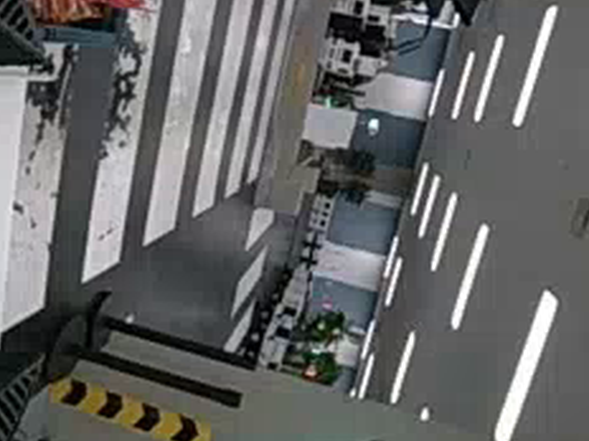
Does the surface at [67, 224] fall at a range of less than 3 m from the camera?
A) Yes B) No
A)
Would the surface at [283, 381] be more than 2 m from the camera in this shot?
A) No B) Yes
B)
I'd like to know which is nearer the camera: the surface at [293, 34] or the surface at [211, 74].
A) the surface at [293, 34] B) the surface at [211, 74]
B)
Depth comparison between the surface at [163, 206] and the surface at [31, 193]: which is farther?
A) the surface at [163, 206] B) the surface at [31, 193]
A)
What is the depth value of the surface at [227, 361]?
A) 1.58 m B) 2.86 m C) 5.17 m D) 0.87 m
B)
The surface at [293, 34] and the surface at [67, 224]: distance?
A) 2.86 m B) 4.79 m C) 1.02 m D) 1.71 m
B)
